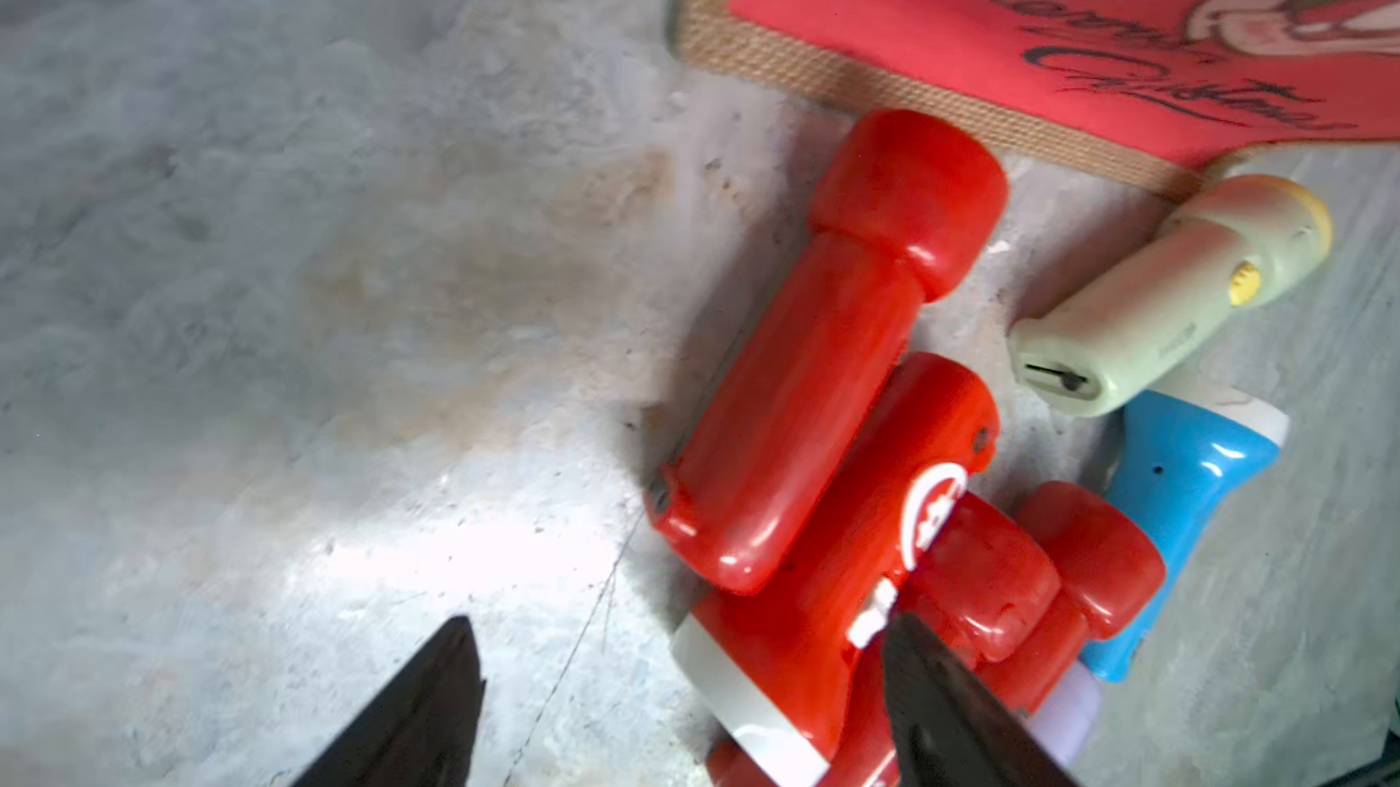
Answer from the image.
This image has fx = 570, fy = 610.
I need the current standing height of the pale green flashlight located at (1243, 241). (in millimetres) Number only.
42

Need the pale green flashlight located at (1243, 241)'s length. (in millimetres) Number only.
122

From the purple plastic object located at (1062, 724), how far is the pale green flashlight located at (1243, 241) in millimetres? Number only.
176

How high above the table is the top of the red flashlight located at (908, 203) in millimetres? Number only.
38

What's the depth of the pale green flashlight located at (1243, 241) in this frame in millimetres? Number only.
206

